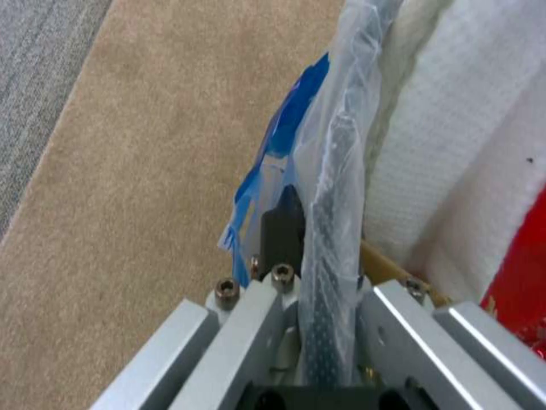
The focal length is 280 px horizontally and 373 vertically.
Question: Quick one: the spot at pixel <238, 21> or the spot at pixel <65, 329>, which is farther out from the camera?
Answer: the spot at pixel <238, 21>

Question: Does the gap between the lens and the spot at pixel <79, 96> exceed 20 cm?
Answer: yes

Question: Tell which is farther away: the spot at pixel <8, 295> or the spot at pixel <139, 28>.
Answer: the spot at pixel <139, 28>

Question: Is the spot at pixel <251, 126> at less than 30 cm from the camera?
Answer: no

